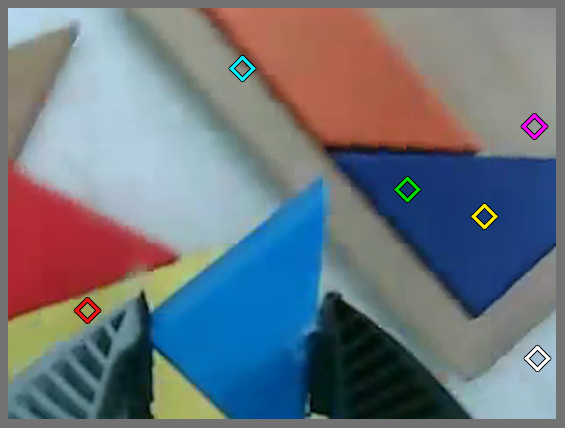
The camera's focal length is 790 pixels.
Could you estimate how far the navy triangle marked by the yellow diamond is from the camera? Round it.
approximately 18 cm
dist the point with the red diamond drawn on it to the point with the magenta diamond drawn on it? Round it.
approximately 11 cm
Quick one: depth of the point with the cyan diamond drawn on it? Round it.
approximately 18 cm
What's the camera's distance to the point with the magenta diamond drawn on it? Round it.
approximately 19 cm
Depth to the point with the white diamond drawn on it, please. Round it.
approximately 19 cm
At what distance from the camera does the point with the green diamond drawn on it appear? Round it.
approximately 18 cm
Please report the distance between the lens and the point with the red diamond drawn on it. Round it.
approximately 18 cm
